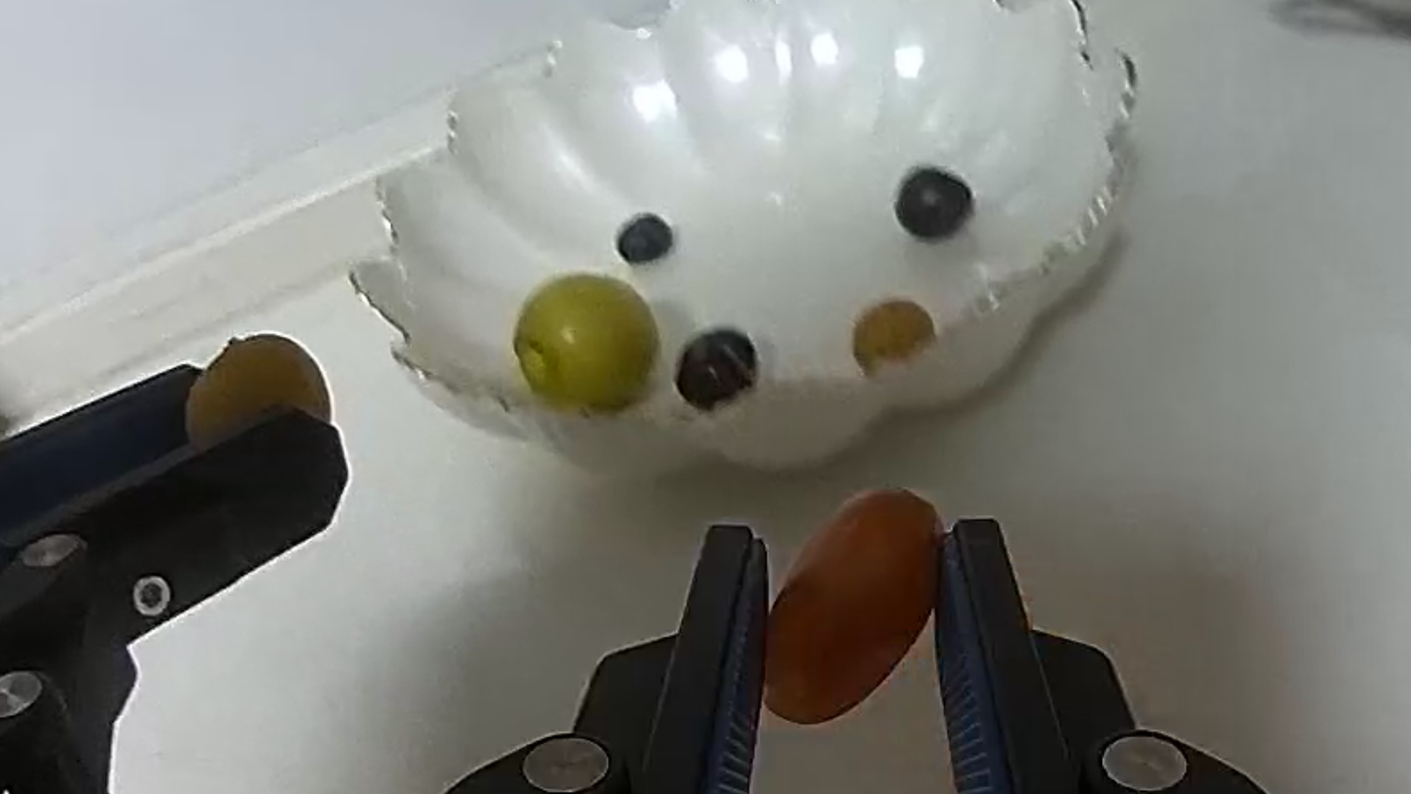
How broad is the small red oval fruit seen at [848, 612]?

Edge to edge, the small red oval fruit seen at [848, 612] spans 16 mm.

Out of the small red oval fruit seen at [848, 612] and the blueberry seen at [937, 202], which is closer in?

Between the small red oval fruit seen at [848, 612] and the blueberry seen at [937, 202], the lens is nearest to the small red oval fruit.

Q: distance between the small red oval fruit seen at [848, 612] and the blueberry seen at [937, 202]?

The segment joining the small red oval fruit seen at [848, 612] and the blueberry seen at [937, 202] has a length of 293 mm.

